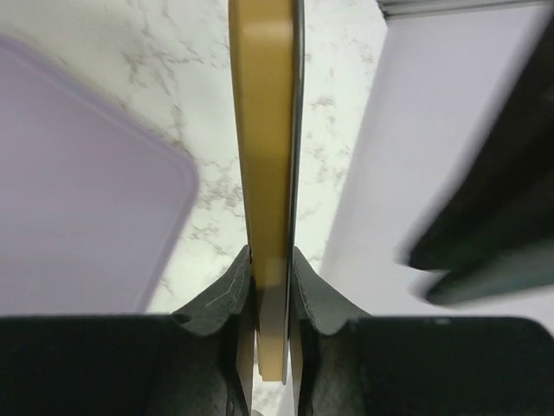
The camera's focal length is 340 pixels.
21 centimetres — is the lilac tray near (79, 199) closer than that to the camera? no
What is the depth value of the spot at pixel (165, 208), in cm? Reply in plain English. About 33.9 centimetres from the camera.
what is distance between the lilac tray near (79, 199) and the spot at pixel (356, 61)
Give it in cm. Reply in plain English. Close to 51.4 centimetres.
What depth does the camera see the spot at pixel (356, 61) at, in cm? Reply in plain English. Close to 60.0 centimetres.
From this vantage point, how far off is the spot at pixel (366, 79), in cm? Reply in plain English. The spot at pixel (366, 79) sits about 65.0 centimetres away.
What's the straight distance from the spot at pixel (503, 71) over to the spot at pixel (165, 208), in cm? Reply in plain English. Close to 59.6 centimetres.
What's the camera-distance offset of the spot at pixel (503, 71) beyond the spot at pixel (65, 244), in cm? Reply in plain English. The spot at pixel (503, 71) is farther by 30.0 centimetres.
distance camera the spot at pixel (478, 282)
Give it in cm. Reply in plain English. I'd estimate 8.0 centimetres.
